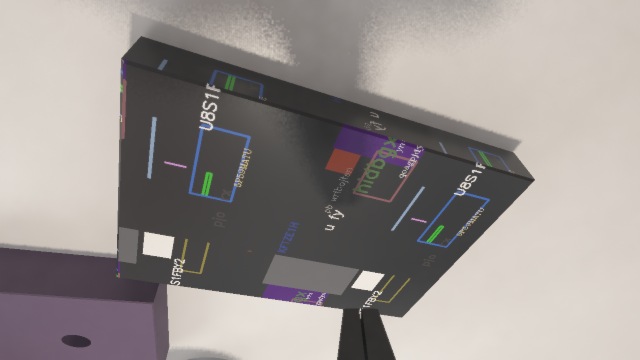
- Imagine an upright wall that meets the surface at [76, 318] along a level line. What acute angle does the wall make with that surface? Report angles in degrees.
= 90
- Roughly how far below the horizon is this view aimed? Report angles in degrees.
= 49
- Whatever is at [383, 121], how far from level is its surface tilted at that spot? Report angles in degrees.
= 90
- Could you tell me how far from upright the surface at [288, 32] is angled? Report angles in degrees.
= 90
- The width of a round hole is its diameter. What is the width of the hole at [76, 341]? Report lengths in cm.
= 1.3
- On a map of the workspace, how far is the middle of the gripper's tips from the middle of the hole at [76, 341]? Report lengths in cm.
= 14.4
